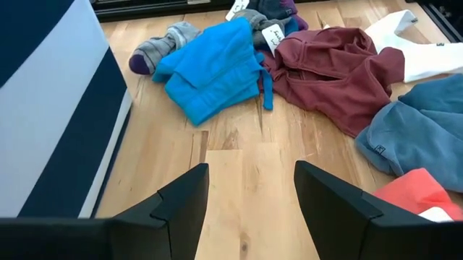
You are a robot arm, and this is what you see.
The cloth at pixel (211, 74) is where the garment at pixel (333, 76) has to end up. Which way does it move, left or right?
left

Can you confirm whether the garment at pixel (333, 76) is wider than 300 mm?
nope

